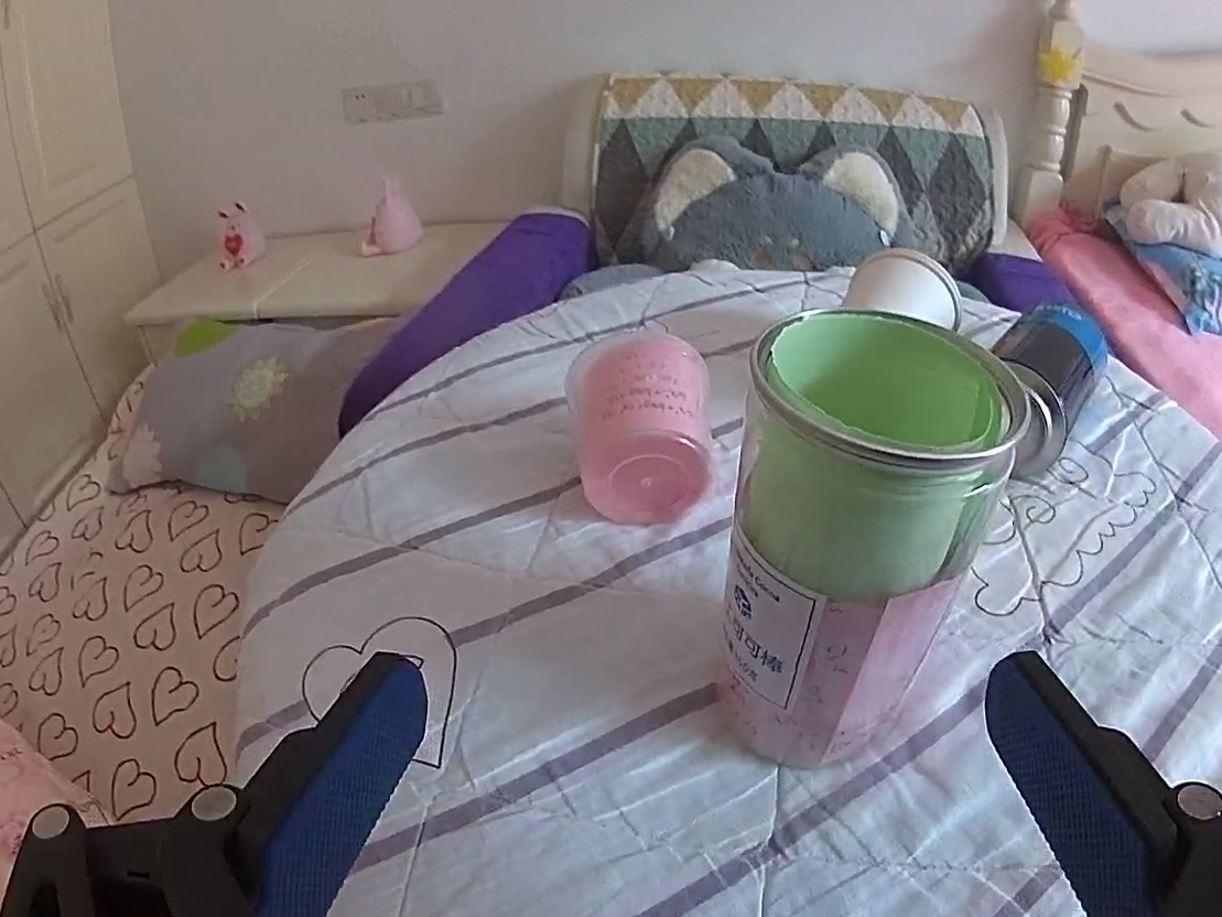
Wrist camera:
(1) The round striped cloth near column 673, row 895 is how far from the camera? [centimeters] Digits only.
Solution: 16.9
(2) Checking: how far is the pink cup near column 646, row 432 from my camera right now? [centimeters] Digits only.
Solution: 26.8
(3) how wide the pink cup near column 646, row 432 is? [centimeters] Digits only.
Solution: 5.7
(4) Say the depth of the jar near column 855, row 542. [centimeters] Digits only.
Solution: 14.6
